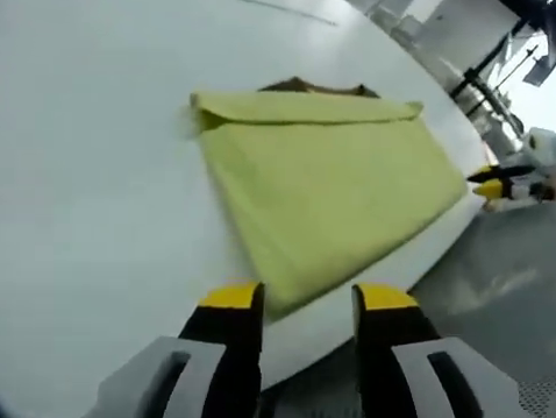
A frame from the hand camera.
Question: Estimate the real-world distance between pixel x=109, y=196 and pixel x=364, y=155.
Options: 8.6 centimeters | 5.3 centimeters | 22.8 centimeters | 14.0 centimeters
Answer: 22.8 centimeters

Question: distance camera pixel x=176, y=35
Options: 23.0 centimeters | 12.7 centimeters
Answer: 23.0 centimeters

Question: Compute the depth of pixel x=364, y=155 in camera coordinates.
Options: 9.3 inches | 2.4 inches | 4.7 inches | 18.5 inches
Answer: 9.3 inches

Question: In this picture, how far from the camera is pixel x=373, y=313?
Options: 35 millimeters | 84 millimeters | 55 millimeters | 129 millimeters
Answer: 84 millimeters

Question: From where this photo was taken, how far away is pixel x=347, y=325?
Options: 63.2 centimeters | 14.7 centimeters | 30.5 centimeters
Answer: 14.7 centimeters

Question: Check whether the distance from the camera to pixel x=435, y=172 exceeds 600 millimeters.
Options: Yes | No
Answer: No

